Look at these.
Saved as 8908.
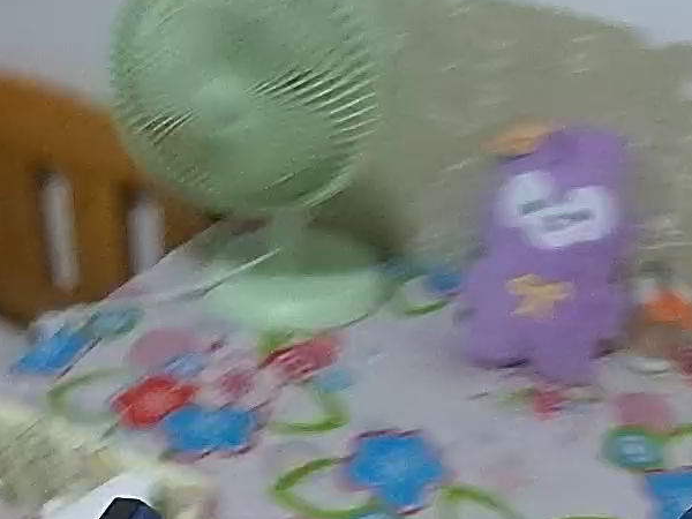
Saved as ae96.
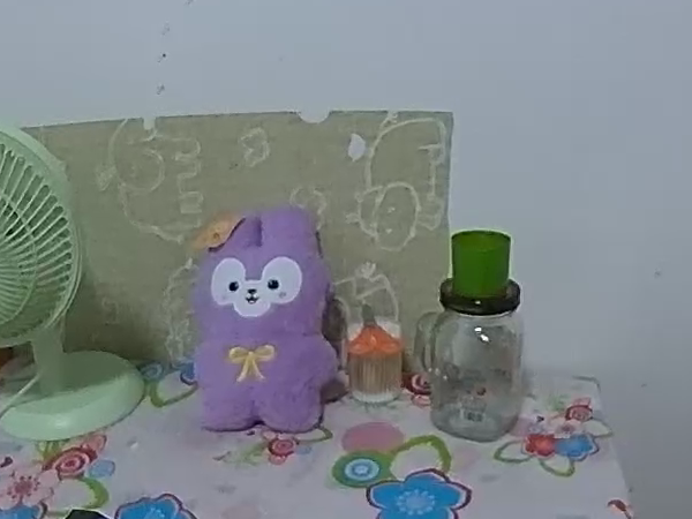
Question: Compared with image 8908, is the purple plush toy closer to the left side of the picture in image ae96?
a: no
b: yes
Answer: b: yes

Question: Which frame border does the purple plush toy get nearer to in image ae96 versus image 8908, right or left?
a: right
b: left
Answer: b: left

